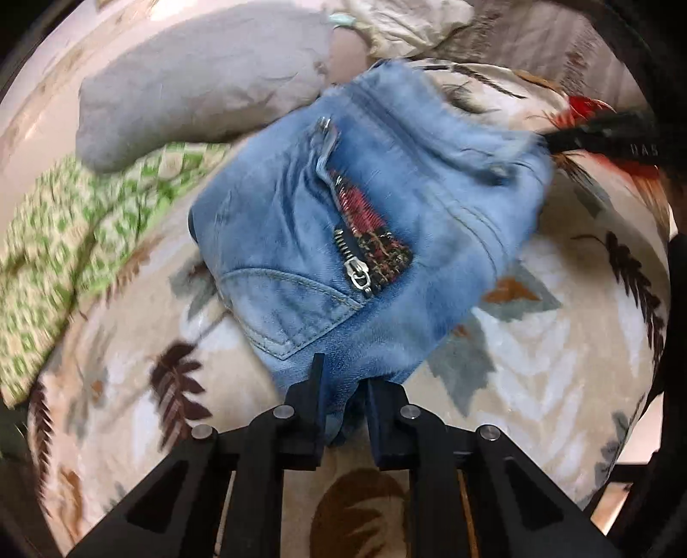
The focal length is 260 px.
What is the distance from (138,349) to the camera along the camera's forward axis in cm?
19.2

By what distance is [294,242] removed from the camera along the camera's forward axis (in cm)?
12.5

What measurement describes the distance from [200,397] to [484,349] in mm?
181

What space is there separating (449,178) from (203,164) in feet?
1.312

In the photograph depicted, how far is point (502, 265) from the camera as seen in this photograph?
0.330 feet

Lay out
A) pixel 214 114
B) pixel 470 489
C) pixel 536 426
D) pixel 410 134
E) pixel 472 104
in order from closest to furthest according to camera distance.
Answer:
pixel 470 489 < pixel 536 426 < pixel 410 134 < pixel 472 104 < pixel 214 114

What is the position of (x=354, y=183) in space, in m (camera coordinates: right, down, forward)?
(0.006, -0.059, 0.131)

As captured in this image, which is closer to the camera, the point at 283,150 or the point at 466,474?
the point at 466,474

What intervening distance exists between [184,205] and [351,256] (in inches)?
12.77

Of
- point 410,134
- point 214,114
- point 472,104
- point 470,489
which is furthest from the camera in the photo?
point 214,114

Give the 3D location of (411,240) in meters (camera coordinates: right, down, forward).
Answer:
(0.031, -0.025, 0.114)

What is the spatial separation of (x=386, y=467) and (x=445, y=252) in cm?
8.5

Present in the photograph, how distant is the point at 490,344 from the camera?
0.127m

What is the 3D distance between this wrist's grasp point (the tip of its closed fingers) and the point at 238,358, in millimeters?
77

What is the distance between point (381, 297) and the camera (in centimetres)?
10.9

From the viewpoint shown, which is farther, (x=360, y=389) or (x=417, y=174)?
(x=417, y=174)

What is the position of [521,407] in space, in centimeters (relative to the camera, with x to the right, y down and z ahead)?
(9.3, 5.9, 10.5)

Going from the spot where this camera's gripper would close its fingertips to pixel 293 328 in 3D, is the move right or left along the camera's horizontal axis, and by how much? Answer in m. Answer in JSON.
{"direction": "left", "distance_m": 0.022}

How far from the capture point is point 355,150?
141 millimetres

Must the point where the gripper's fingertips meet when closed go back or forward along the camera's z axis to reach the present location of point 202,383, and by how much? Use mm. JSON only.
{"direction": "forward", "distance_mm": 28}

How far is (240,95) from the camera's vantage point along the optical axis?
0.311m

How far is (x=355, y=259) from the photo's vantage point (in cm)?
11.5

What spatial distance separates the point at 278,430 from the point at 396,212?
0.106 m

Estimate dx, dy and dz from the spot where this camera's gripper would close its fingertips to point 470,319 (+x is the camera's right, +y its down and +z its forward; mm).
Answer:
(73, -21, 8)

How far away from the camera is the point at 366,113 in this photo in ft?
0.487

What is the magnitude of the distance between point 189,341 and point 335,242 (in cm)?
14.4

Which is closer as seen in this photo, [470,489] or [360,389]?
[470,489]
